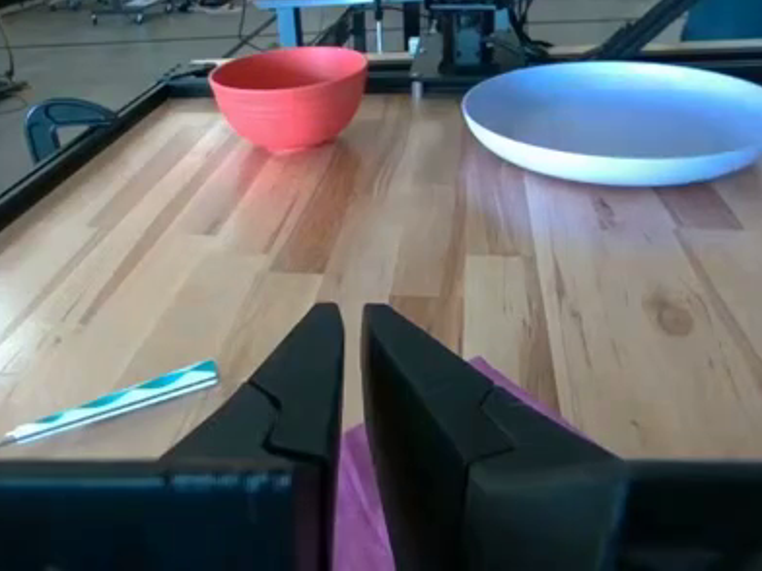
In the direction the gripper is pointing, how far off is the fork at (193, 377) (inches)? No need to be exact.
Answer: 7 in
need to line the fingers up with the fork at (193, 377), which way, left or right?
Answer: Left
